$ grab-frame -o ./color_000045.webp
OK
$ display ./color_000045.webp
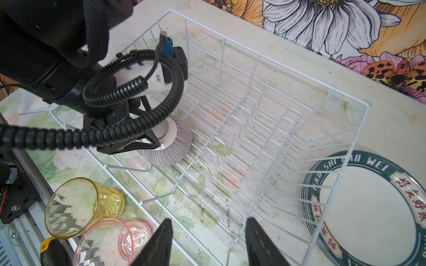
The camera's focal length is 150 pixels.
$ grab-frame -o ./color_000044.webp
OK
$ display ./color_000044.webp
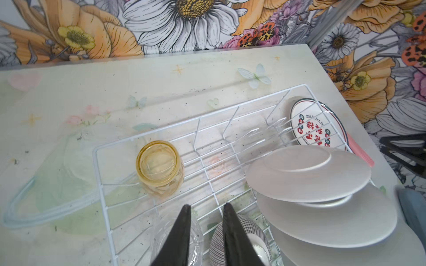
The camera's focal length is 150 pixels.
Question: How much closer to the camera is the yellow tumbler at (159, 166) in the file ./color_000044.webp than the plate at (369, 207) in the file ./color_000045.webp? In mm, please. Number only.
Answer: 52

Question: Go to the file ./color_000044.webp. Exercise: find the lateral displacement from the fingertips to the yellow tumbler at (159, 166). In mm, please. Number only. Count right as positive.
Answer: -68

